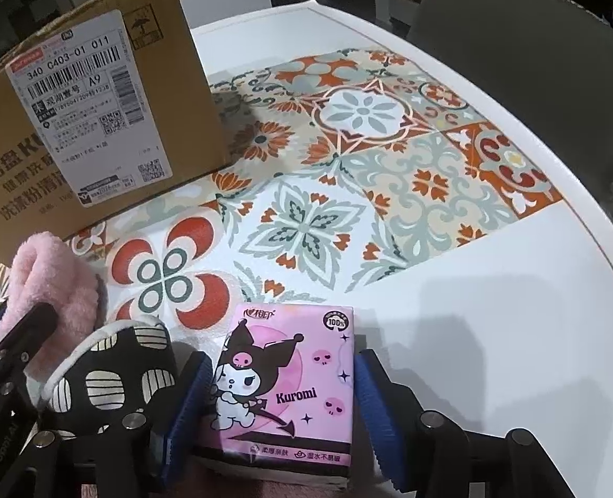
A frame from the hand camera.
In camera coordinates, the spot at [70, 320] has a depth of 0.138 m.
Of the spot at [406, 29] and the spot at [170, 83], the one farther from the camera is the spot at [406, 29].
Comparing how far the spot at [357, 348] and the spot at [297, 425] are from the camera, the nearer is the spot at [297, 425].
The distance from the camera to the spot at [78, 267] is 0.158 m.
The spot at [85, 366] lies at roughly 0.100 m from the camera.
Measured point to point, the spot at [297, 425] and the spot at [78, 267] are 0.155 m apart.
